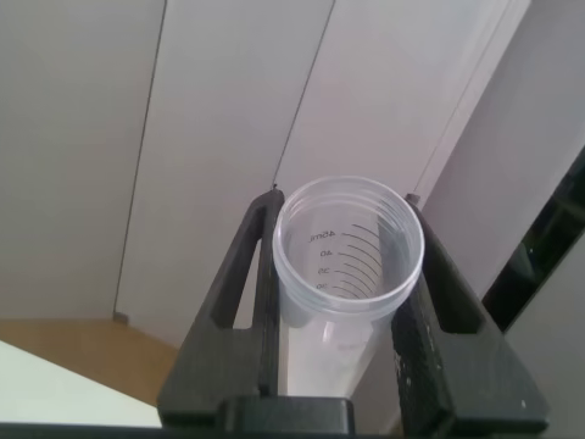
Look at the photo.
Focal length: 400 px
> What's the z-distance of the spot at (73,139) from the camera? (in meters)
1.061m
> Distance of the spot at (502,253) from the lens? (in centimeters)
86.5cm
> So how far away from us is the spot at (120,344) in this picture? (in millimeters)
1304mm
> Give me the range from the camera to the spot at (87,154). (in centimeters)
109.1cm
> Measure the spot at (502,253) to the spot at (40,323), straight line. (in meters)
1.372m
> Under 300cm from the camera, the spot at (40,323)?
Yes
